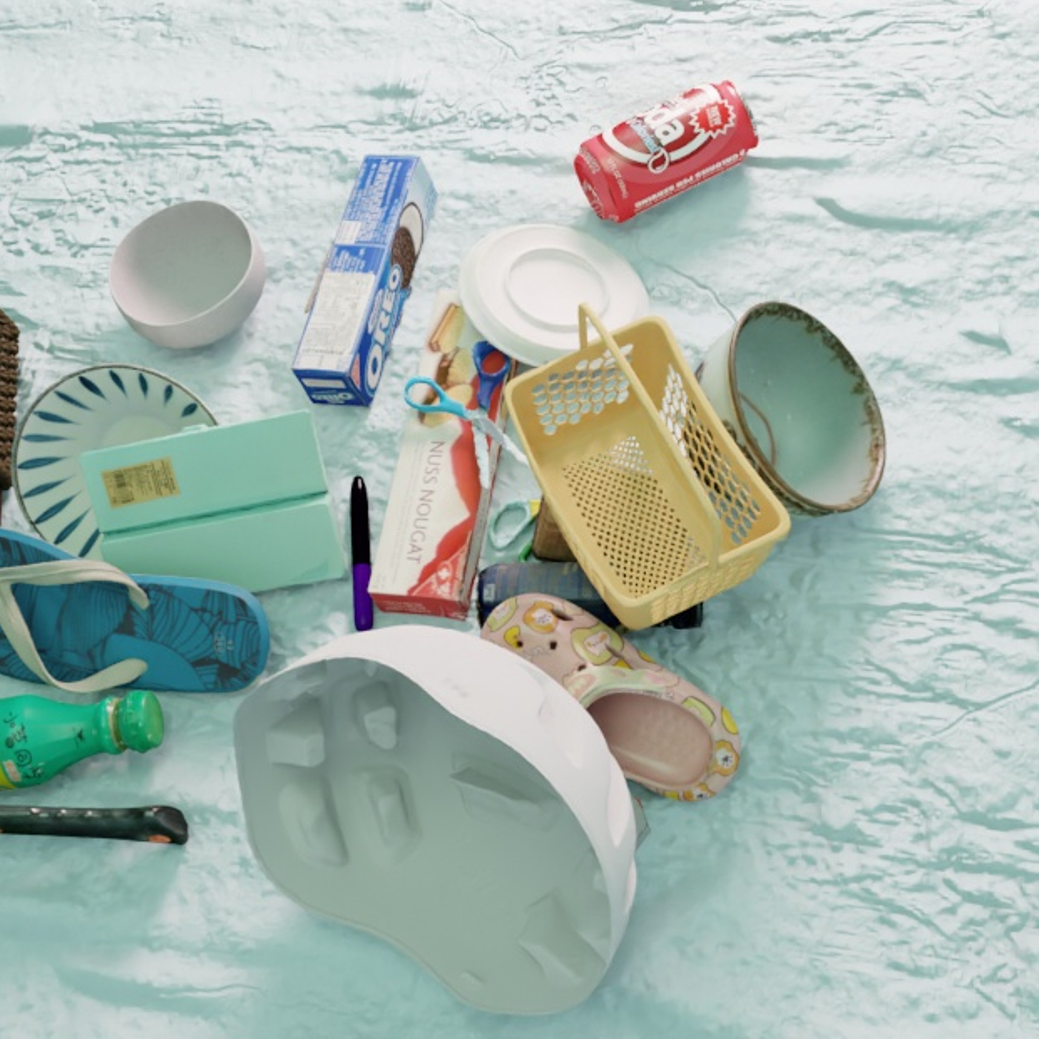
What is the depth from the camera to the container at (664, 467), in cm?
101.0
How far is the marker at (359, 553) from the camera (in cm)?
118.3
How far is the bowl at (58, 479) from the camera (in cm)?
121.8
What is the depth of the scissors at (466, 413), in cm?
117.3
